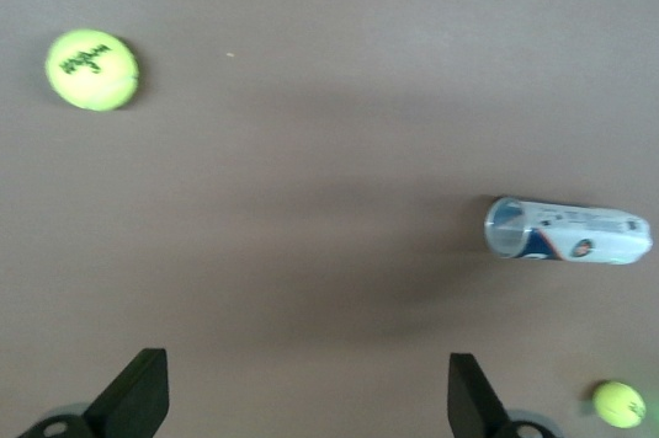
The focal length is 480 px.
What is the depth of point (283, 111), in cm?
50.7
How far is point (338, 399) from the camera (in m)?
0.637
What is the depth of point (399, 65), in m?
0.530
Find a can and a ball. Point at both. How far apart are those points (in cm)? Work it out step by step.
Can: pixel (536, 230), depth ≈ 56.9 cm
Ball: pixel (90, 65), depth ≈ 38.8 cm
Difference in the image plane ≈ 46.3 cm
Depth difference = 56.9 - 38.8 = 18.1 cm
Total distance = sqrt(difference in the image plane^2 + depth difference^2) = sqrt(46.3^2 + 18.1^2) = 49.7 cm
